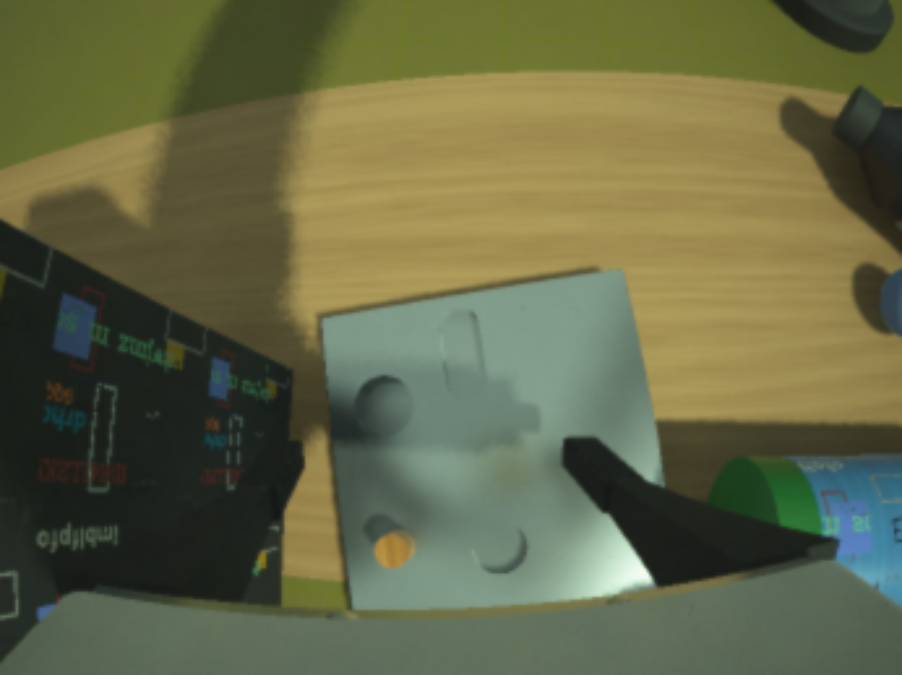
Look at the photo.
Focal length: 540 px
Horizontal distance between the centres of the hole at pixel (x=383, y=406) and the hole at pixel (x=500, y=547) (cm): 6.7
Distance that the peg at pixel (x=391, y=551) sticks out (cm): 1.4
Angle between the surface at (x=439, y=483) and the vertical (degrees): 90
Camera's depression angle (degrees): 75
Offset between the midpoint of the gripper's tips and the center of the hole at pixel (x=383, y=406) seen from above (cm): 3.1
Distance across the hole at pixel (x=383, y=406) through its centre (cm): 2.3
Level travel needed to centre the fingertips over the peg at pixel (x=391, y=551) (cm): 3.7
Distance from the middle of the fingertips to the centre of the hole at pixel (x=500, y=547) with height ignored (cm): 3.7
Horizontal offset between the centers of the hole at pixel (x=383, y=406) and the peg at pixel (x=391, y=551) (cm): 5.2
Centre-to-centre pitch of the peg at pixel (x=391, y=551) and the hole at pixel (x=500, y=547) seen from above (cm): 3.6
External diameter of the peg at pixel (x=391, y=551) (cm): 1.2
